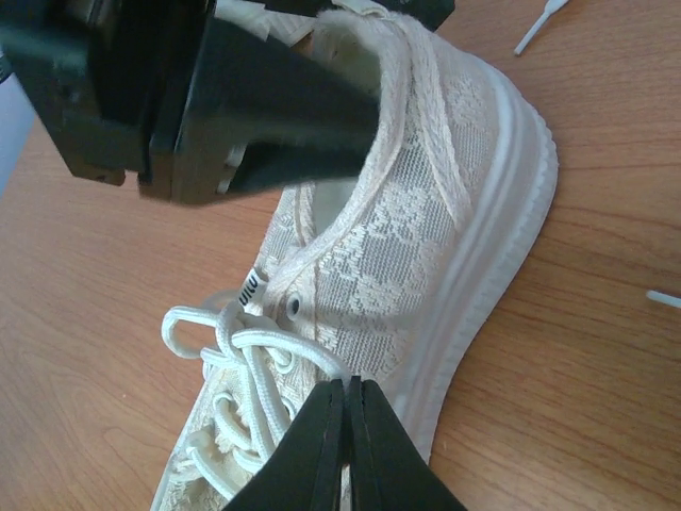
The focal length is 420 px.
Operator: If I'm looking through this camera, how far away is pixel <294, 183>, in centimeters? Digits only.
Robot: 12.8
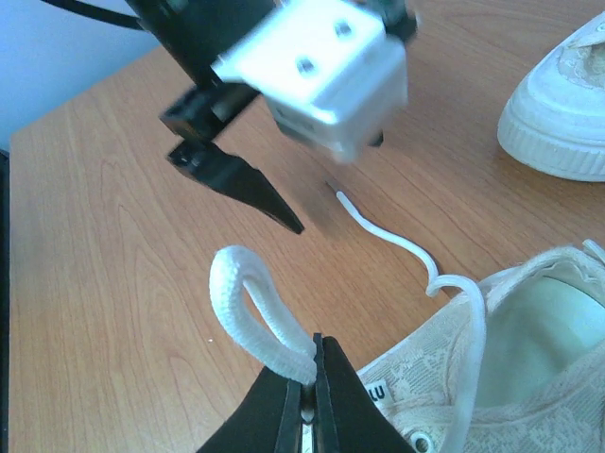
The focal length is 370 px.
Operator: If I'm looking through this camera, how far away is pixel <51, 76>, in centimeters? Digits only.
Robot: 53.2
